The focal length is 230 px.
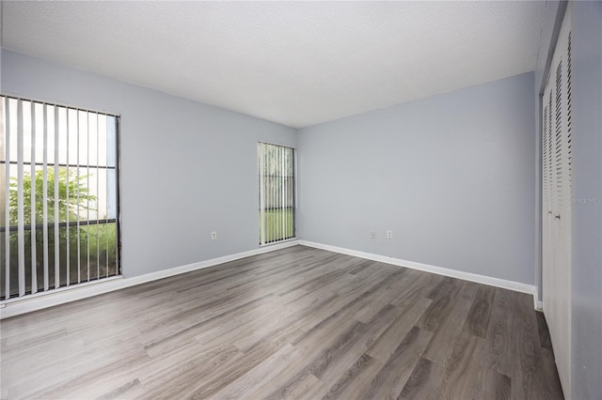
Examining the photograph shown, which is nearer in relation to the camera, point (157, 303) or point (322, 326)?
point (322, 326)

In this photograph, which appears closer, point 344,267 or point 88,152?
point 88,152

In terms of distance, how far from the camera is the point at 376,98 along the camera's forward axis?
3582 mm

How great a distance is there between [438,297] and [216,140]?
3895mm

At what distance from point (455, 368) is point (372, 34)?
2.73m

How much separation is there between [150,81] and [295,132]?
9.80ft

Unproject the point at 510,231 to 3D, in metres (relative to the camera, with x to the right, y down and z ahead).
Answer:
(2.61, 0.39, 2.92)

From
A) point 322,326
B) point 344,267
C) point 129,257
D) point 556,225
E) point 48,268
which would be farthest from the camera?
point 344,267

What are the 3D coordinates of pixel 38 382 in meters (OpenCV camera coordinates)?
(-1.71, 1.19, 1.52)

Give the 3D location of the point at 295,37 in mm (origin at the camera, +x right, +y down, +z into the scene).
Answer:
(-47, -1482, 2129)

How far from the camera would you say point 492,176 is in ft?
9.96

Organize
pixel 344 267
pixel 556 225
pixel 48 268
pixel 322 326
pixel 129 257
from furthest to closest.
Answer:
pixel 344 267 > pixel 129 257 > pixel 48 268 > pixel 322 326 > pixel 556 225

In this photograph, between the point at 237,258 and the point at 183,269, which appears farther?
the point at 237,258

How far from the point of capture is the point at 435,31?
2066 millimetres

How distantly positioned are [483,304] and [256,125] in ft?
14.2

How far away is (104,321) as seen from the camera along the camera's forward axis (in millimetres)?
2232

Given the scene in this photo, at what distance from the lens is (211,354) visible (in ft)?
5.82

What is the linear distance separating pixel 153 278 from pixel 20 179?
5.78 feet

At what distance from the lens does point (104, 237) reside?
9.66 ft

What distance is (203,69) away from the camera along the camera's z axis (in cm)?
272

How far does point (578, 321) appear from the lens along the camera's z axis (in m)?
0.98

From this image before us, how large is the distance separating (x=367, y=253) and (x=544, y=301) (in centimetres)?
235

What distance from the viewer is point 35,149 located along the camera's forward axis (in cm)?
247
